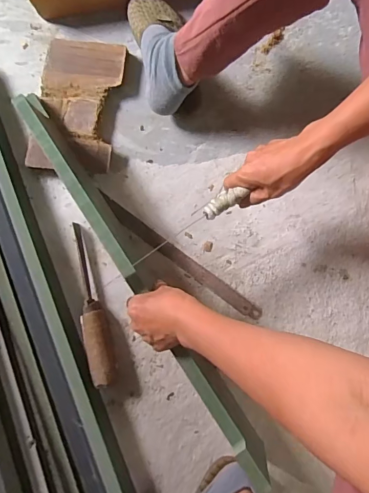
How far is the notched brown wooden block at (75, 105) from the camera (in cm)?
59.2
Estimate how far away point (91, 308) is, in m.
0.514
